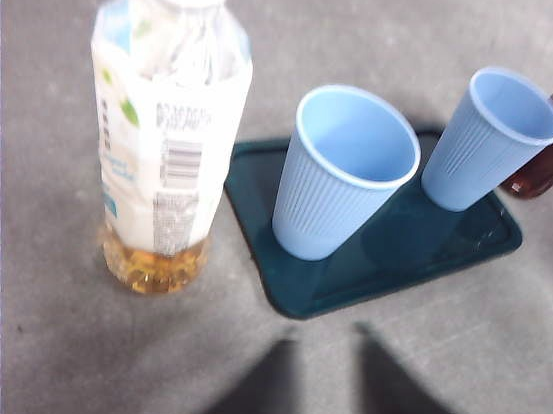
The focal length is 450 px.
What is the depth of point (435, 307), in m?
0.372
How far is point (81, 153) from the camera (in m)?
0.339
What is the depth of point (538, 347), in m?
0.385
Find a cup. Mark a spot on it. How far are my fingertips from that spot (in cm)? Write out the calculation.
Where the fingertips would meet: at (330, 337), depth ~ 12.3 cm
Cup: at (354, 148), depth ~ 33.2 cm
Forward = object depth - fingertip depth = 33.2 - 12.3 = 20.9 cm
Right of the fingertips ~ 1.9 cm
Down from the fingertips ~ -8.8 cm
Straight-line distance = sqrt(forward**2 + right**2 + down**2) = sqrt(20.9**2 + 1.9**2 + (-8.8)**2) = 22.8 cm
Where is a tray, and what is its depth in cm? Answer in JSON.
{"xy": [414, 242], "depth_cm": 39.9}
